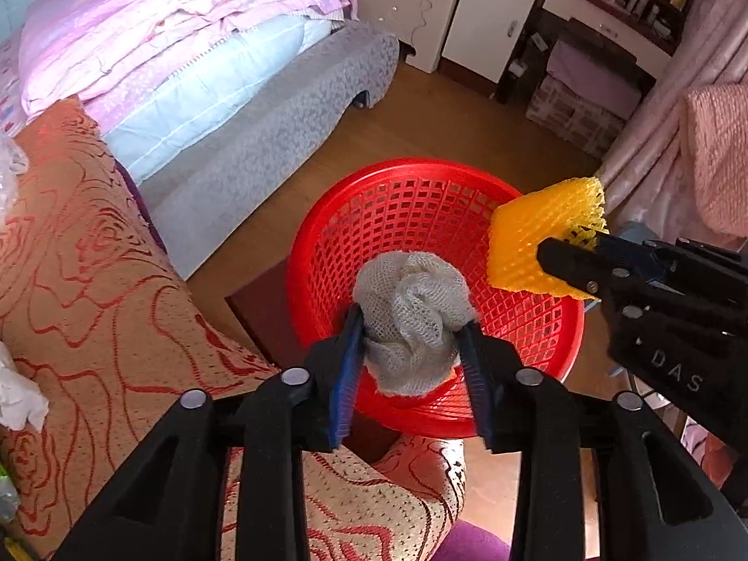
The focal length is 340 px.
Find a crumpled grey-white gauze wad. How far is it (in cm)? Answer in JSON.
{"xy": [415, 299], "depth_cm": 10.9}
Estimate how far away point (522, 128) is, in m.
1.31
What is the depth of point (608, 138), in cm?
125.4
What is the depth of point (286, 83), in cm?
73.9
